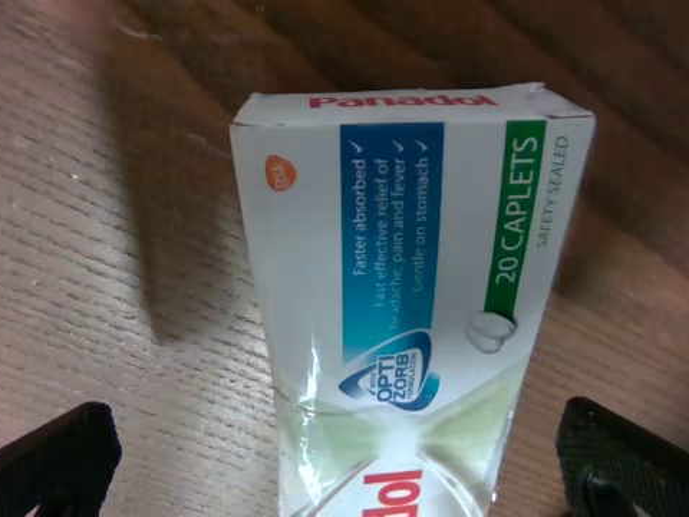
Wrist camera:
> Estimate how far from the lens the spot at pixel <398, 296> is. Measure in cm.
Around 7.3 cm.
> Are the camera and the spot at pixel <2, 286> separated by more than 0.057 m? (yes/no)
Yes
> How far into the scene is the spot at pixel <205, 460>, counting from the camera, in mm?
Roughly 133 mm.
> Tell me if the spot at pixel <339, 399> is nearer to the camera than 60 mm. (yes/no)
No
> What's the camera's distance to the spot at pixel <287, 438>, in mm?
It's roughly 87 mm from the lens.
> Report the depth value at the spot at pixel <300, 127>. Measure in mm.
62 mm.
